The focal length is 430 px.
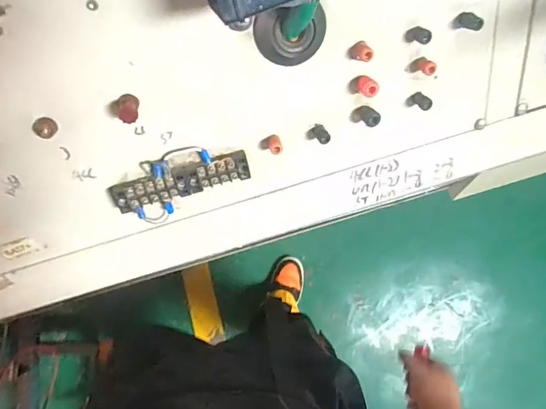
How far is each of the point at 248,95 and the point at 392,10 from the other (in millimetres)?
135

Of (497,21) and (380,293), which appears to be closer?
(497,21)

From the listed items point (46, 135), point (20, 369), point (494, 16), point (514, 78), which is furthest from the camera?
point (20, 369)

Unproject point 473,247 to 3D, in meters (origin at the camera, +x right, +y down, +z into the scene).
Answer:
(0.640, 0.138, 1.376)

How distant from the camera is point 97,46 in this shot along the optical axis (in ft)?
1.042

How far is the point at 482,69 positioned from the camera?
40.3 cm

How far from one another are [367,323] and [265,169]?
3.669 ft

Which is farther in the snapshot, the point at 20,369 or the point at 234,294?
the point at 234,294

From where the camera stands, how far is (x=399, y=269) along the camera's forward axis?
1.392 m

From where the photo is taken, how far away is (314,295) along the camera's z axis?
1391mm

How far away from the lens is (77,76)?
327mm

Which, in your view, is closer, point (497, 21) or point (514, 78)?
point (497, 21)

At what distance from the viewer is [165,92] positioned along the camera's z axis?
1.144 feet

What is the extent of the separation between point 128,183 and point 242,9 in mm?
196

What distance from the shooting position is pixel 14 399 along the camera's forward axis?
1198mm

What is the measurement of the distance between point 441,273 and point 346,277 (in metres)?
0.320

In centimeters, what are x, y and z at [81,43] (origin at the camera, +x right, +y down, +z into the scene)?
(-13.7, -11.5, 31.4)

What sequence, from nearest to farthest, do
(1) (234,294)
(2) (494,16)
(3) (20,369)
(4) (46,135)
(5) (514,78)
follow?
(4) (46,135) → (2) (494,16) → (5) (514,78) → (3) (20,369) → (1) (234,294)

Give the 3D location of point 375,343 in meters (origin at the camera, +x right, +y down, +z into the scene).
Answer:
(0.330, 0.448, 1.386)

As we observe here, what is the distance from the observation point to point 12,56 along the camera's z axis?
0.309 m

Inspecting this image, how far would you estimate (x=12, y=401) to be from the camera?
119.6 cm

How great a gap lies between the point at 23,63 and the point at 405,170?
345mm

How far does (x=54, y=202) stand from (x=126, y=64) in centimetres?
14.0
